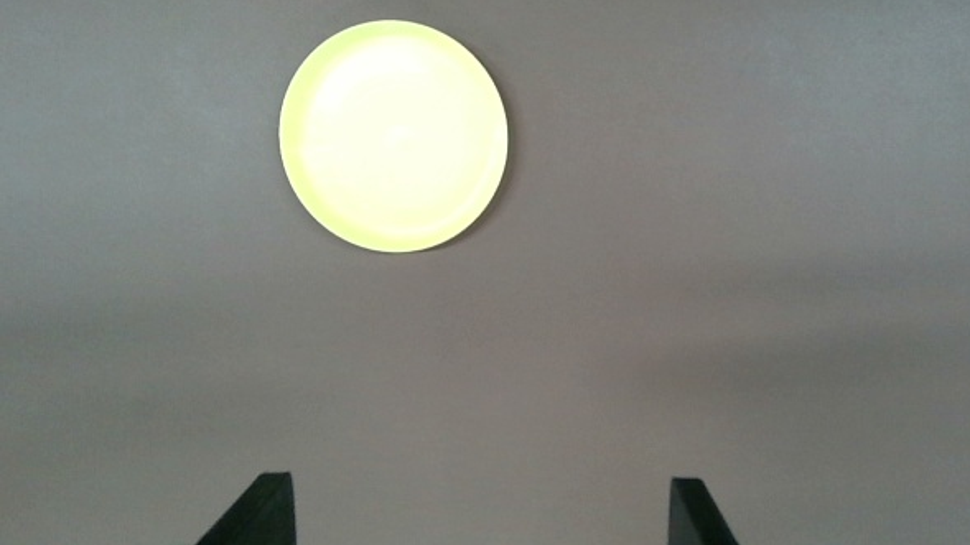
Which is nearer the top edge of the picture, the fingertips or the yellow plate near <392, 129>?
the yellow plate near <392, 129>
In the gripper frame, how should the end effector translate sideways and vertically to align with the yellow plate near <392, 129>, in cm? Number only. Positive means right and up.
-10.1, 12.5
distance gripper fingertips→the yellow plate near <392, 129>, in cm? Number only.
41.7
